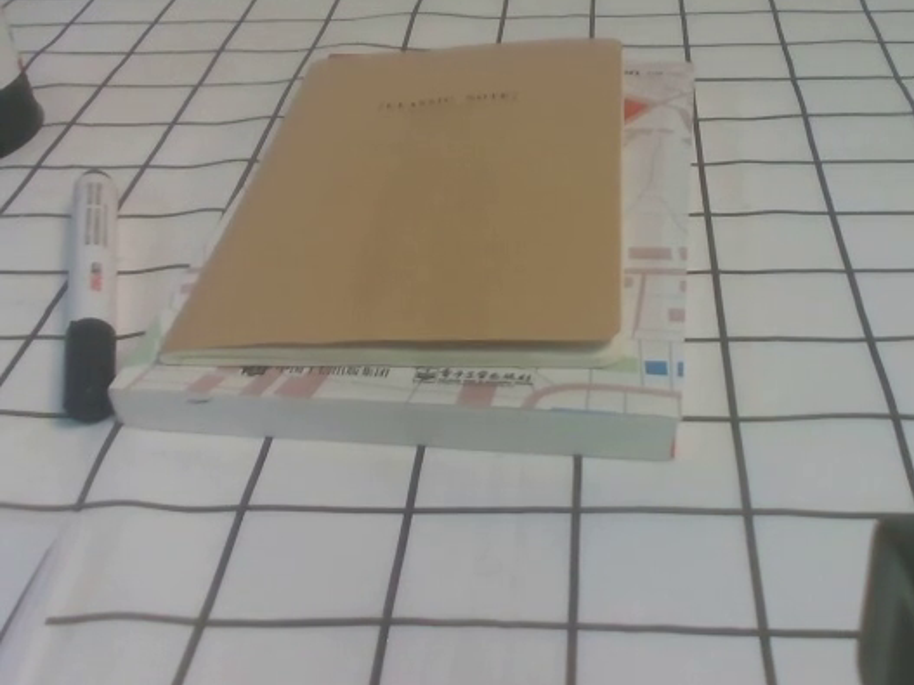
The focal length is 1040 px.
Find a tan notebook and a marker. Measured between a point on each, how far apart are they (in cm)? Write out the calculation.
Tan notebook: at (429, 205), depth ≈ 37.7 cm
Marker: at (91, 335), depth ≈ 35.0 cm
Gap across the image ≈ 11.9 cm
Depth gap = 37.7 - 35.0 = 2.7 cm
Straight-line distance = √(gap across the image² + depth gap²) = √(11.9² + 2.7²) = 12.2 cm
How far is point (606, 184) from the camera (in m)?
0.380
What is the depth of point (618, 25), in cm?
55.9
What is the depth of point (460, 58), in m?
0.466
